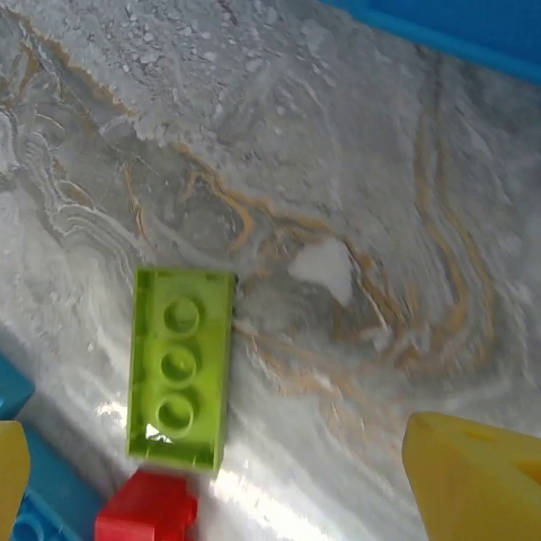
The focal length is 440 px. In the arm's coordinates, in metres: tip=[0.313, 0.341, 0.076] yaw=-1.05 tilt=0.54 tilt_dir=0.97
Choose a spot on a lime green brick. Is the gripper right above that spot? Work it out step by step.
Lime green brick: at (178, 366)
Going straight down, the gripper lands at: (257, 381)
Offset right in the image ≈ -0.025 m
Offset up in the image ≈ 0.006 m
Image right, in the arm's axes = (cos(yaw), sin(yaw)) = (cos(-1.05), sin(-1.05)) = (0.498, -0.867)
Image up, in the arm's axes = (-sin(yaw), cos(yaw)) = (0.867, 0.498)
Move = offset right × image right + offset up × image up = -0.025 × (0.498, -0.867) + 0.006 × (0.867, 0.498) = (-0.007, 0.025) m
Goal = tip + move = (0.313, 0.341) + (-0.007, 0.025) = (0.306, 0.366) m
Distance to move = √((-0.007)² + 0.025²) = 0.026 m
Lined up (within 0.02 m)? 0.026 ≥ 0.02, so no
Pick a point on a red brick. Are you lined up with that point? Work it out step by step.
Red brick: at (147, 507)
Going straight down, the gripper lands at: (257, 381)
Offset right in the image ≈ -0.032 m
Offset up in the image ≈ -0.036 m
Image right, in the arm's axes = (cos(yaw), sin(yaw)) = (cos(-1.05), sin(-1.05)) = (0.498, -0.867)
Image up, in the arm's axes = (-sin(yaw), cos(yaw)) = (0.867, 0.498)
Move = offset right × image right + offset up × image up = -0.032 × (0.498, -0.867) + (-0.036) × (0.867, 0.498) = (-0.047, 0.010) m
Goal = tip + move = (0.313, 0.341) + (-0.047, 0.010) = (0.266, 0.351) m
Distance to move = √((-0.047)² + 0.010²) = 0.048 m
Lined up (within 0.02 m)? 0.048 ≥ 0.02, so no
